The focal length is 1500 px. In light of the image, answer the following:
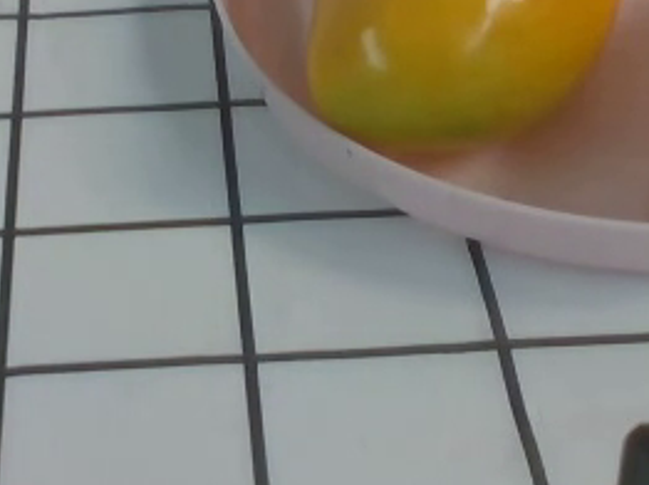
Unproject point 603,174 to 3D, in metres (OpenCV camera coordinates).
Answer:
(0.059, -0.015, 0.330)

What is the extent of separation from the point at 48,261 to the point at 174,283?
0.03 m

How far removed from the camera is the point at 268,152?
33.6cm

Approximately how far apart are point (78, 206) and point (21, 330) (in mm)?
38

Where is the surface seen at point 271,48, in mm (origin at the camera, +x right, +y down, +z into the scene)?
(-12, -46, 352)

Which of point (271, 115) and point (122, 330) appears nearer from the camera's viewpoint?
point (122, 330)

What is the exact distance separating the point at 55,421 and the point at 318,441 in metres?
0.05

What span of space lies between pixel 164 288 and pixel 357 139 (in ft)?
0.17

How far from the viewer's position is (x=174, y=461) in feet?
0.89

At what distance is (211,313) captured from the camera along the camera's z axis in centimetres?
29.8

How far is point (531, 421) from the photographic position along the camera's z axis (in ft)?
0.93

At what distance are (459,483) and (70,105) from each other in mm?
134

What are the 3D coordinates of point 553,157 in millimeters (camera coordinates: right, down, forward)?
(49, -19, 334)

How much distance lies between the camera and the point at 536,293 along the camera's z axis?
307mm

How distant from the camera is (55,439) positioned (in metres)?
0.27

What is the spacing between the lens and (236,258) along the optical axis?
1.019 feet

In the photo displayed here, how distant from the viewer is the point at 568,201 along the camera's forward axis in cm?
32.3

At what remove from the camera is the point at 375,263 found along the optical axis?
1.021 feet

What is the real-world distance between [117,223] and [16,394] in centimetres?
5.1
